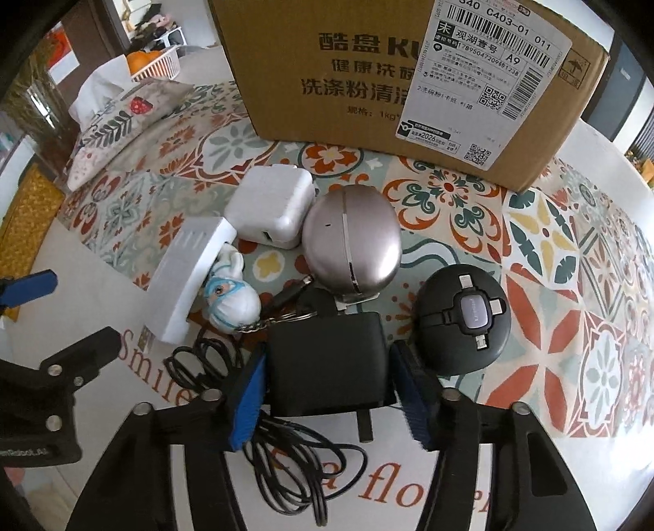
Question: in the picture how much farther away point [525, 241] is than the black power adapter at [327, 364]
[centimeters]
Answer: 4.3

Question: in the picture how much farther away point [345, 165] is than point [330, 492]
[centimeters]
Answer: 7.2

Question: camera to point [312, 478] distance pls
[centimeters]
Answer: 9.5

